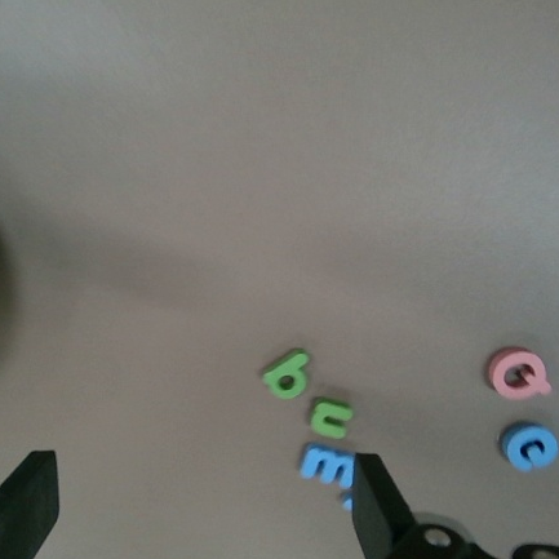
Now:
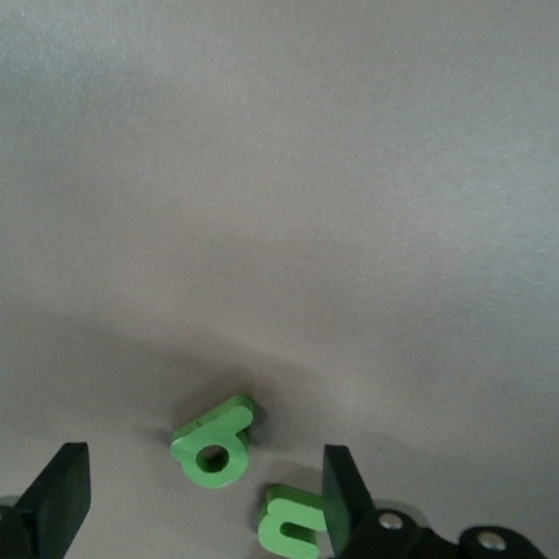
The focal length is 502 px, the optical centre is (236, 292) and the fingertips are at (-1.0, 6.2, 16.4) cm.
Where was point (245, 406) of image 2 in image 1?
[304, 353]
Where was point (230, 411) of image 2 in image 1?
[295, 356]
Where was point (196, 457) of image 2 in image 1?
[277, 382]
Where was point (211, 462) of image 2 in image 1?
[285, 385]
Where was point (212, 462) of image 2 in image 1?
[286, 385]
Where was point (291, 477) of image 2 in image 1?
[329, 391]
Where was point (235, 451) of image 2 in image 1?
[298, 378]
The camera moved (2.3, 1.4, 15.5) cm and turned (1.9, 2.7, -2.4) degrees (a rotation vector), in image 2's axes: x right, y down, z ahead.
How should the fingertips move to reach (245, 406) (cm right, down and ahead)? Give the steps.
In image 1: (304, 353)
Lens distortion: small
With the camera's turn undone = (304, 353) rotated by (-1.9, -2.7, 2.4) degrees = (277, 372)
Disparity in y = 372 - 406 = -34 px
Pixels from centre = 372 - 292 = 80 px
Depth = (focal length * move down - pixels from centre * move ahead) / disparity = (502 * 1.4 - 80 * 15.5) / (-34) = (702.8 - 1240) / (-34) = -537.2 / (-34) = 15.8 cm
Right of the camera = (x - centre x) * depth / focal length = (245 - 236) * 15.8 / 502 = 0.3 cm
Down from the camera = (y - centre y) * depth / focal length = (406 - 292) * 15.8 / 502 = 3.6 cm
Offset = (right, down, depth) - fingertips = (0.3, 3.6, 15.8) - (-1.0, 6.2, 16.4) = (1.3, -2.6, -0.6) cm
Between the fingers? no
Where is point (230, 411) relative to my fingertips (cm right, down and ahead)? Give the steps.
In image 1: (295, 356)
Lens distortion: small
With the camera's turn undone = (295, 356) rotated by (-1.9, -2.7, 2.4) degrees = (268, 375)
Disparity in x = 268 - 230 = 38 px
Pixels from centre = 268 - 236 = 32 px
Depth = (focal length * move right - pixels from centre * move ahead) / disparity = (502 * 2.3 - 32 * 15.5) / 38 = (1154.6 - 496) / 38 = 658.6 / 38 = 17.3 cm
Right of the camera = (x - centre x) * depth / focal length = (230 - 236) * 17.3 / 502 = -0.2 cm
Down from the camera = (y - centre y) * depth / focal length = (411 - 292) * 17.3 / 502 = 4.1 cm
Offset = (right, down, depth) - fingertips = (-0.2, 4.1, 17.3) - (-1.0, 6.2, 16.4) = (0.8, -2.1, 0.9) cm
Between the fingers? no
